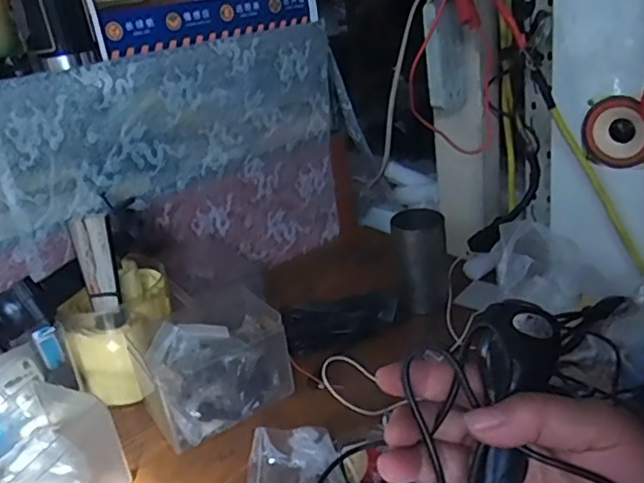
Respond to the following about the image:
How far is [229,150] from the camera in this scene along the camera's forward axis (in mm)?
792

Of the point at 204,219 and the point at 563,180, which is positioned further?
the point at 204,219

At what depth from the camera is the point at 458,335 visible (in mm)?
673

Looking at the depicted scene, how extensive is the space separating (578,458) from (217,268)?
623mm

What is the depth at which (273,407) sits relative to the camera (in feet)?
1.997

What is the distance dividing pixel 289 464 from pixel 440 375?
11.21 inches

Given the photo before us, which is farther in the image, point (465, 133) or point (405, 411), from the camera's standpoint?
point (465, 133)

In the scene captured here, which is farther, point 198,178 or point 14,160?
point 198,178

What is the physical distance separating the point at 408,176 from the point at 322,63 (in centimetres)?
22.2

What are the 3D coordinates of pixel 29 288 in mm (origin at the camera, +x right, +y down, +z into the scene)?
(-276, 45, 558)

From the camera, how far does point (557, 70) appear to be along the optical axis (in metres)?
1.317

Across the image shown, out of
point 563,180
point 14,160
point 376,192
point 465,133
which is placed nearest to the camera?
point 14,160

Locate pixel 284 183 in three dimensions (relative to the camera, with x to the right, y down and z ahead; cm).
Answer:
(-5.5, -8.4, 85.8)

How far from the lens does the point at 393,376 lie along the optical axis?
0.269 meters

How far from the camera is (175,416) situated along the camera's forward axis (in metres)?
0.559

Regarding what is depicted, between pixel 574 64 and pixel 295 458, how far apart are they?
1102mm

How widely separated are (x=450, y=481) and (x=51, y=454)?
37.8 cm

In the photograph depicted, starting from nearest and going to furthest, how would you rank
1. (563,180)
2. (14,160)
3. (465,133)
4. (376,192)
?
(14,160) → (563,180) → (465,133) → (376,192)

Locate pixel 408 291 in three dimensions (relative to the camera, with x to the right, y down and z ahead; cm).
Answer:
(10.9, 6.3, 74.4)

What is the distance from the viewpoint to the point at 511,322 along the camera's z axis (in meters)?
0.259

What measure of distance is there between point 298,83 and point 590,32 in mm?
684

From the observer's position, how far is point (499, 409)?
240 mm

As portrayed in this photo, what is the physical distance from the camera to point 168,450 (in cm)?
56.7
